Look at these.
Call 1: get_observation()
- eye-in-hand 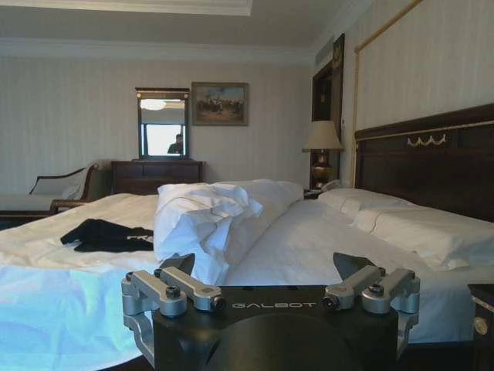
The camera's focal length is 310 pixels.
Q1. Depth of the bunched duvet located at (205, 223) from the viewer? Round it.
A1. about 87 cm

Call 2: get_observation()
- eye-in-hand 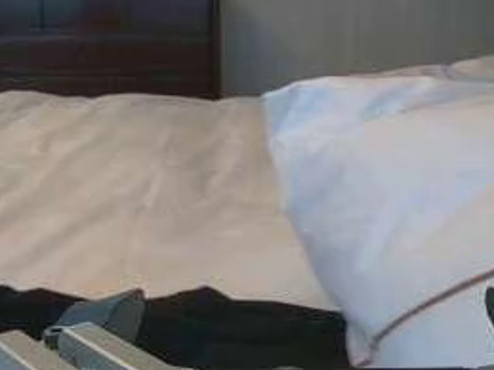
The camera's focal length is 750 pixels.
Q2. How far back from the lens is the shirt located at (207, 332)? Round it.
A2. about 61 cm

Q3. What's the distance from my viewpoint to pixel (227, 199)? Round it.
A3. about 102 cm

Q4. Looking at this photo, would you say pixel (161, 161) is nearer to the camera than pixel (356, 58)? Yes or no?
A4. yes

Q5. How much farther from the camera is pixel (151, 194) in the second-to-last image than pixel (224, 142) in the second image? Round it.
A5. 261 cm

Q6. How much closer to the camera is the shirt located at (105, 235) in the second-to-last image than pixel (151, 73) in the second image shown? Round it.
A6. 214 cm

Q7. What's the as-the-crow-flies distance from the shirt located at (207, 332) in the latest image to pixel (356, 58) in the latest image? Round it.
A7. about 335 cm

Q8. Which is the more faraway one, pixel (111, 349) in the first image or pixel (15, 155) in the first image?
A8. pixel (15, 155) in the first image

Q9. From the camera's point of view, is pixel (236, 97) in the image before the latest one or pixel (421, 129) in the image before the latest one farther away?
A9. pixel (236, 97) in the image before the latest one

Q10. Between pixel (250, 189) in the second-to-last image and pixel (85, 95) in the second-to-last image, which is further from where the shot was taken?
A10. pixel (85, 95) in the second-to-last image

